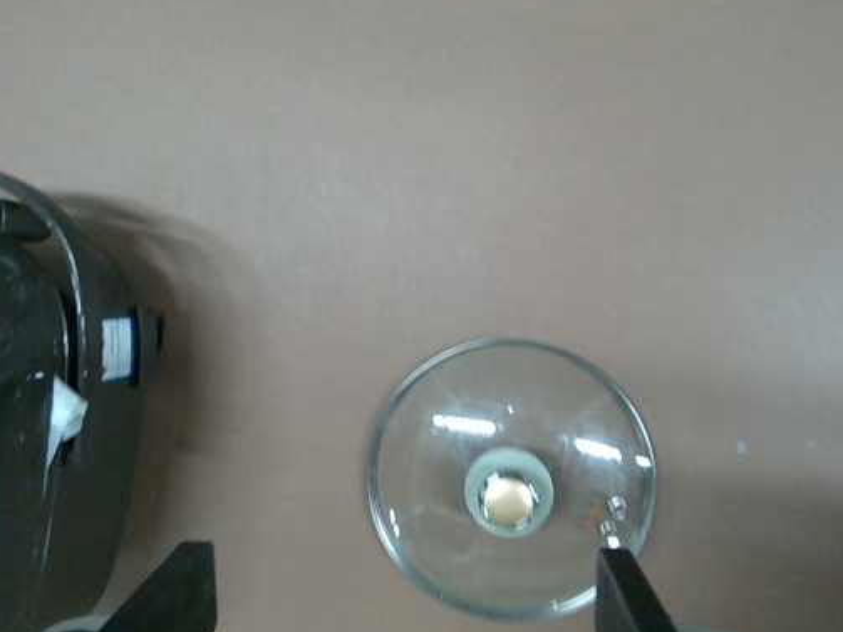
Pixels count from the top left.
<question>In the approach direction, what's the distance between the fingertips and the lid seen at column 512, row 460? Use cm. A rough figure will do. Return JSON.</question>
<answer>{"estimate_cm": 34}</answer>
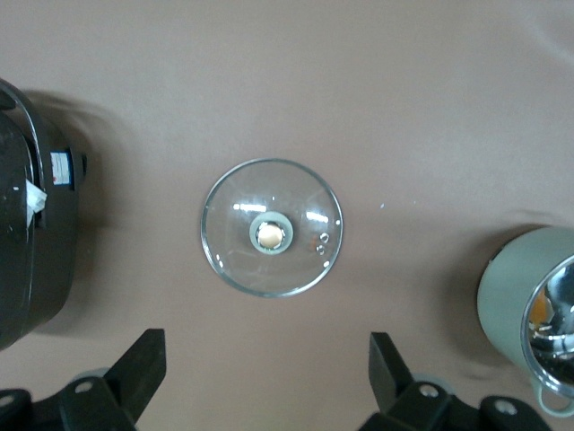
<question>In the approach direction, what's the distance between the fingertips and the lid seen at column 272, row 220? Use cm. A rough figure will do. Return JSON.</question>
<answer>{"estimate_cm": 38}</answer>
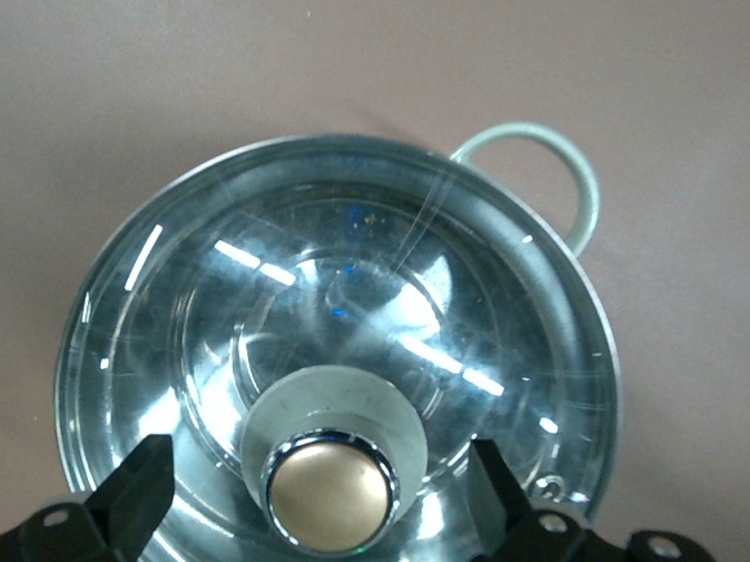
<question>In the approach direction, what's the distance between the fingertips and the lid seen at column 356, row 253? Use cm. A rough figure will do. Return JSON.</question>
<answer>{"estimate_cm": 13}</answer>
